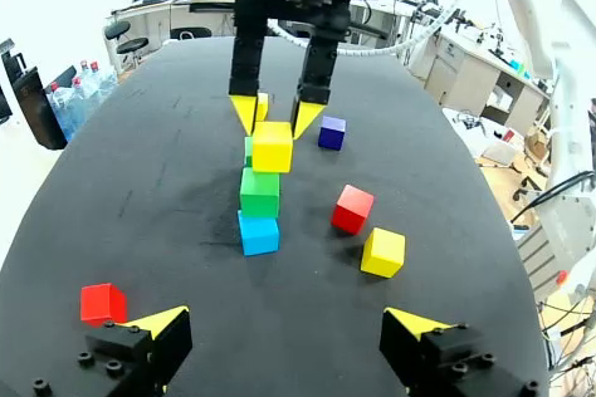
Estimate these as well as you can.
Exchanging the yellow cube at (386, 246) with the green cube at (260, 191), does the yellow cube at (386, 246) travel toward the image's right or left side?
left

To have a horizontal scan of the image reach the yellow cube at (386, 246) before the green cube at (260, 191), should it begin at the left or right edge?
right

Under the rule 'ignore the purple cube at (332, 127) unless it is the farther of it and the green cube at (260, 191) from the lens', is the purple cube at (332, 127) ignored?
no

